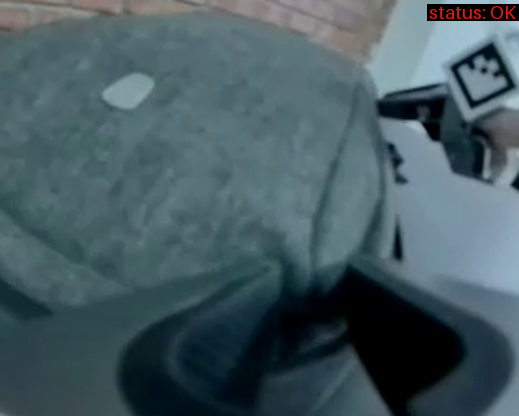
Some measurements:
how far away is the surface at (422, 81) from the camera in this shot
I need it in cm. around 84.5 cm
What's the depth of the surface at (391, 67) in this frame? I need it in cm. around 86.0 cm
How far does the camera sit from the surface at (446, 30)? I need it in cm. around 71.9 cm
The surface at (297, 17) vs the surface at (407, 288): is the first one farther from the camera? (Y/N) Y
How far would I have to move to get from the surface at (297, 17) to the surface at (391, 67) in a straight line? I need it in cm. around 44.8 cm
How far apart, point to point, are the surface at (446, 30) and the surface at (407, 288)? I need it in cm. around 111.3 cm
